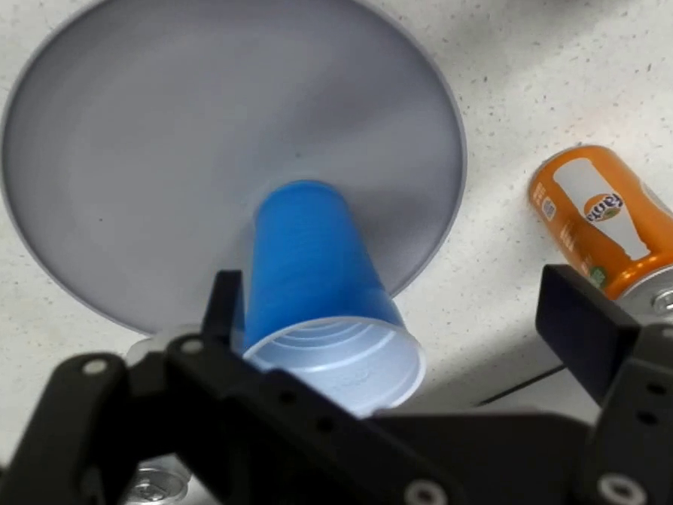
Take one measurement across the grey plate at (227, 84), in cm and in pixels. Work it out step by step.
Physical size ≈ 25.0 cm
Opposite edges: (1, 180), (455, 105)
Size in pixels = √((455 - 1)² + (180 - 105)²) = 460 px
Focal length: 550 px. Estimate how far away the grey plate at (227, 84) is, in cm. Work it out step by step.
Distance = focal length × physical size / size in pixels = 550 × 25.0 / 460 = 29.9 cm
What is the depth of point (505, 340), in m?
0.45
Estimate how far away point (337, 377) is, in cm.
30.6
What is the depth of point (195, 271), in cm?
37.1
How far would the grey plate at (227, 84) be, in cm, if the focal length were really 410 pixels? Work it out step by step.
Distance = focal length × physical size / size in pixels = 410 × 25.0 / 460 = 22.3 cm
